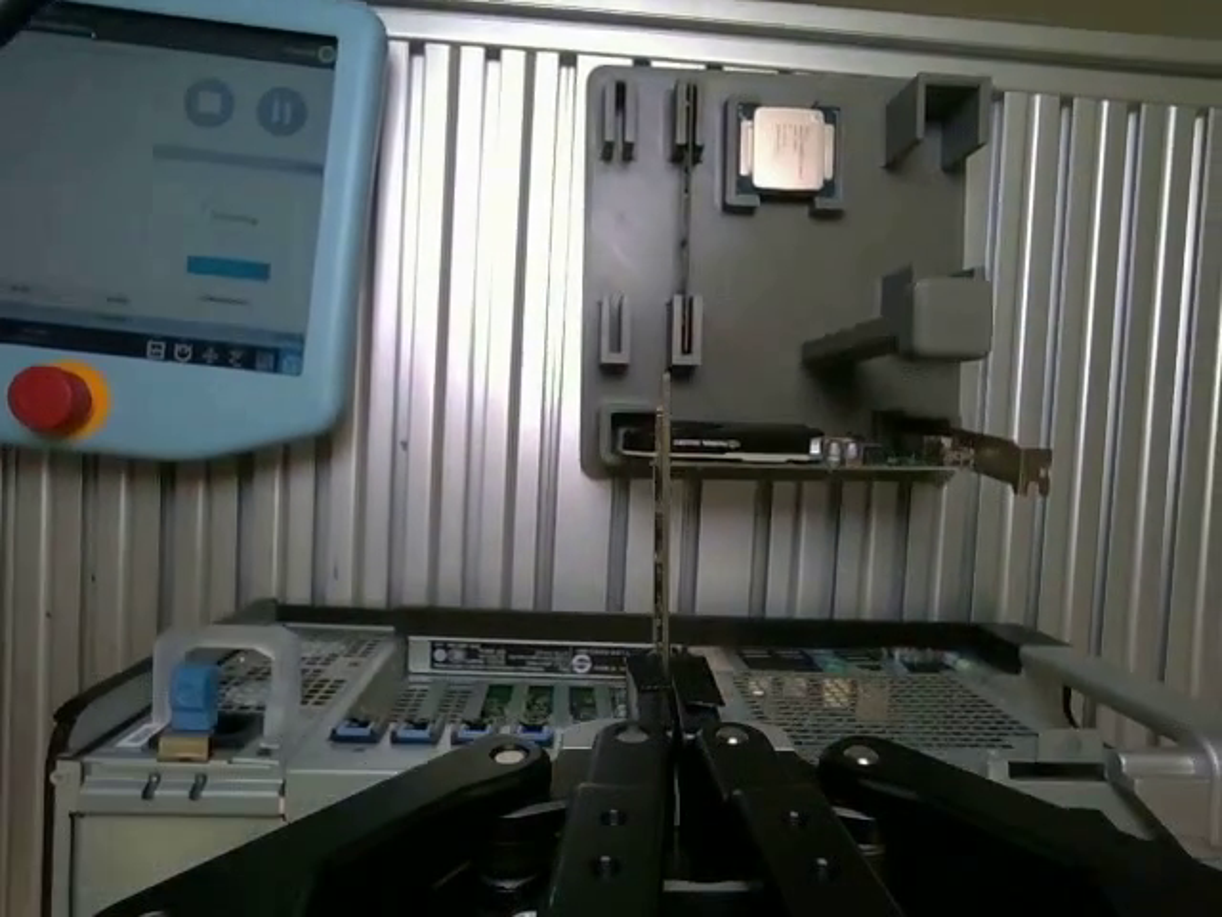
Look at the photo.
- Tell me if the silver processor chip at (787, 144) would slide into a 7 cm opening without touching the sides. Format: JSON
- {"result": true}
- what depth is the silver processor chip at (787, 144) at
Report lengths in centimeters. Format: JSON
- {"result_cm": 38.6}
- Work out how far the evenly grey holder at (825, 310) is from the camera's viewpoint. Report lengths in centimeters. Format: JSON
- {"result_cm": 40.4}
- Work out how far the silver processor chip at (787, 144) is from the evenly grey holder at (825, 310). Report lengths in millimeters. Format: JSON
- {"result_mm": 88}
